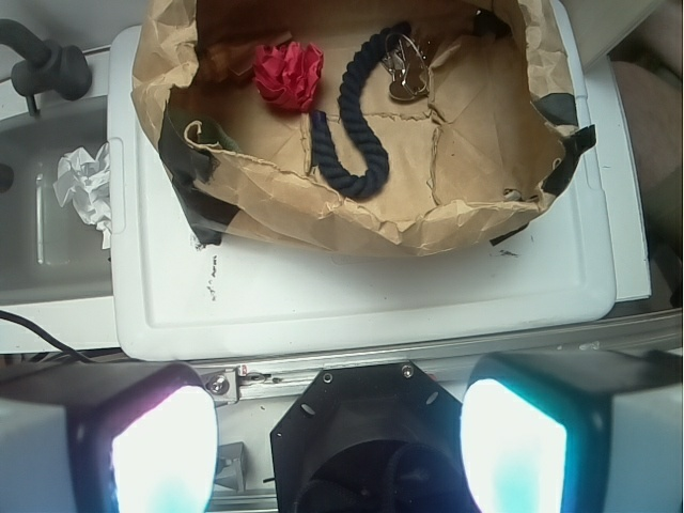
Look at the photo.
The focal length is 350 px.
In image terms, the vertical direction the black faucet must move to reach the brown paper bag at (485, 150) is down.
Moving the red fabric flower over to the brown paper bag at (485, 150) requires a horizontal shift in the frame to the right.
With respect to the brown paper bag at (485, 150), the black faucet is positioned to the left in the frame.
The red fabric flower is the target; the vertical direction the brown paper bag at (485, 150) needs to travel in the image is up.
